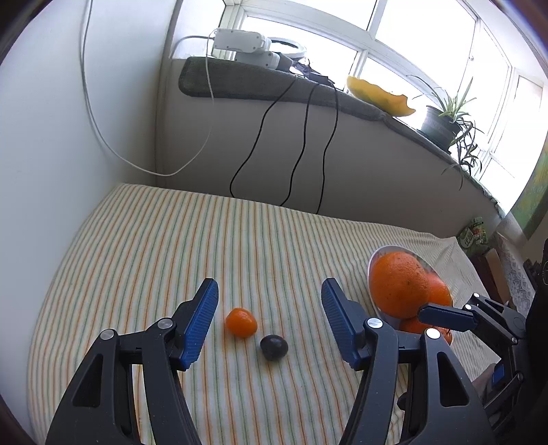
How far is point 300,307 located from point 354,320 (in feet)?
0.446

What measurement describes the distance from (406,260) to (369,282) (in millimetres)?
46

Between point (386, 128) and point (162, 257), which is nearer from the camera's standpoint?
point (162, 257)

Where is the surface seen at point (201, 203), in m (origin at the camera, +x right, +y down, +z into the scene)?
(-0.096, -0.034, 0.281)

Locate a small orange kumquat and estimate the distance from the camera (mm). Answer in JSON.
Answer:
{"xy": [241, 322], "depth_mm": 163}

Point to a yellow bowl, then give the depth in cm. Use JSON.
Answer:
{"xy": [380, 96], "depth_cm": 36.2}

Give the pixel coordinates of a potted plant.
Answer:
(445,120)

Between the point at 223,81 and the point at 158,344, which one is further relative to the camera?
the point at 223,81

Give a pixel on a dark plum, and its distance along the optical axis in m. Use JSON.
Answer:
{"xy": [273, 346], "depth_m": 0.156}

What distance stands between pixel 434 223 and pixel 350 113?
1.868 ft

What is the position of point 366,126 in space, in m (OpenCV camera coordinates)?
(0.213, -0.224, 0.391)

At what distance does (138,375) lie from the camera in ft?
0.369

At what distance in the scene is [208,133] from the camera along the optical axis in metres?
0.380

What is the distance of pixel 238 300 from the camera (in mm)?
196

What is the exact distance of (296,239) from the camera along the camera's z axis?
276 mm

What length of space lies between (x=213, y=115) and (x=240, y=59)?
0.145 meters

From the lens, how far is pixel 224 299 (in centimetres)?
19.3

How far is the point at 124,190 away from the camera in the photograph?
25.6 centimetres

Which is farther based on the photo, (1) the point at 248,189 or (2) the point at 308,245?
(1) the point at 248,189

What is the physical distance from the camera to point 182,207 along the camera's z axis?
0.869 ft

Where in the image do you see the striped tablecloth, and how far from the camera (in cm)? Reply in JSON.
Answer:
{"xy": [154, 260], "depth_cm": 19.8}

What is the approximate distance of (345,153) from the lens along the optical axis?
1.428ft
